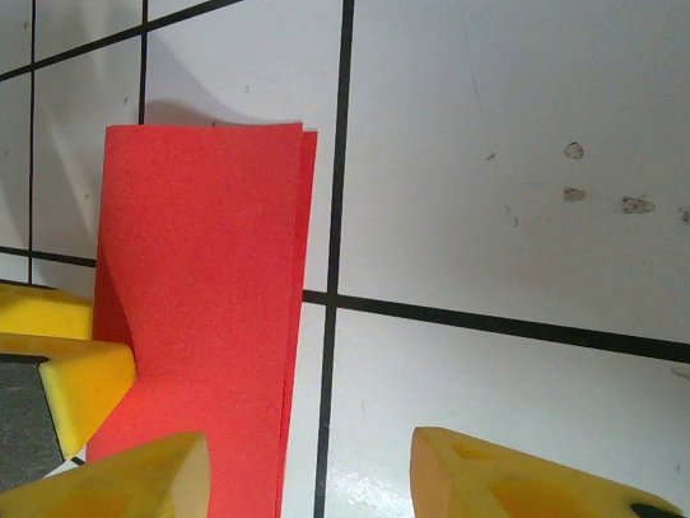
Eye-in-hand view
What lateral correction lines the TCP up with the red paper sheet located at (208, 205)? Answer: 0.033 m to the left
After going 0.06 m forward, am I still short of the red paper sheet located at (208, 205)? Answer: yes
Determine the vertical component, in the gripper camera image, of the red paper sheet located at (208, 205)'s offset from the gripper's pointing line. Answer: 0.015 m up
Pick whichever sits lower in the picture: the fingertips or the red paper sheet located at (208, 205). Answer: the fingertips
